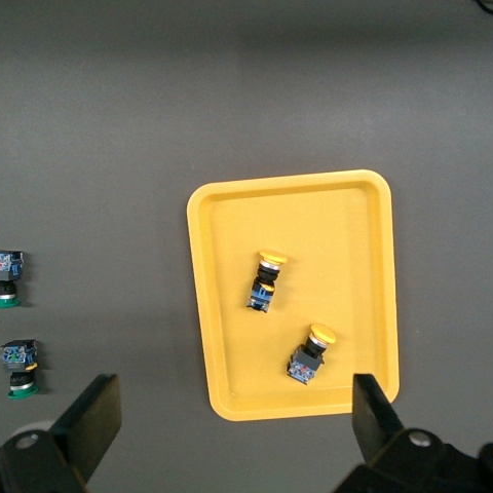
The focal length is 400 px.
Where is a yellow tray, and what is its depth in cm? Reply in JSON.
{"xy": [328, 221], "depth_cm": 54.5}
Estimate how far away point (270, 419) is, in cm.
59.1
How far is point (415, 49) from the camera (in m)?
0.512
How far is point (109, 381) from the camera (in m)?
0.143
